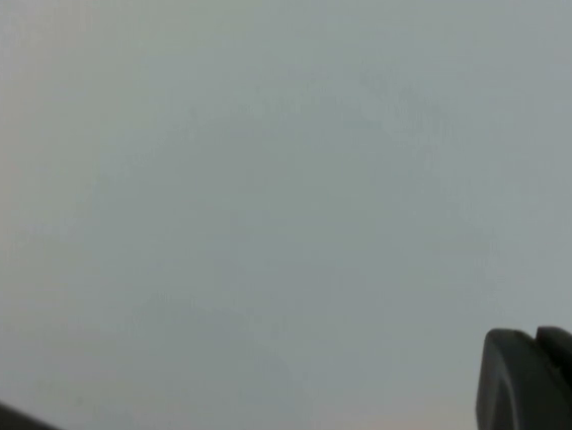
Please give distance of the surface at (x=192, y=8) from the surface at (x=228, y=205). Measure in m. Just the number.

0.188

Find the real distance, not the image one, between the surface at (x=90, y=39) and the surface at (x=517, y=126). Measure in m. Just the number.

0.425

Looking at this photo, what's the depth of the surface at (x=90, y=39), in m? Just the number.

0.571

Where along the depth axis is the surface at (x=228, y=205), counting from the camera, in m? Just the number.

0.605

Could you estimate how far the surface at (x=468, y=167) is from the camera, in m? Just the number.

0.624

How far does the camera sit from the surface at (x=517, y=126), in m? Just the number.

0.623

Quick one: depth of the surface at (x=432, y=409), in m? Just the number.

0.662

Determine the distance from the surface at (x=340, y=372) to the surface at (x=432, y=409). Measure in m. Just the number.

0.111

